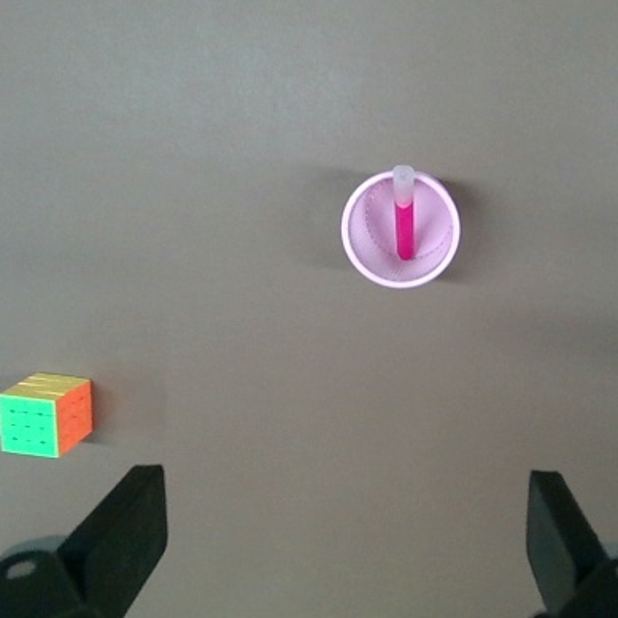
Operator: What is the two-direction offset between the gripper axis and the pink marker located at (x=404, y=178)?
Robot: The in-plane displacement from the gripper axis to the pink marker located at (x=404, y=178) amounts to 2.3 cm to the right and 10.6 cm up.
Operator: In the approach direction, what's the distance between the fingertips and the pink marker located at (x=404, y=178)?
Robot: To be level with the pink marker located at (x=404, y=178), the gripper must still advance 29.2 cm.
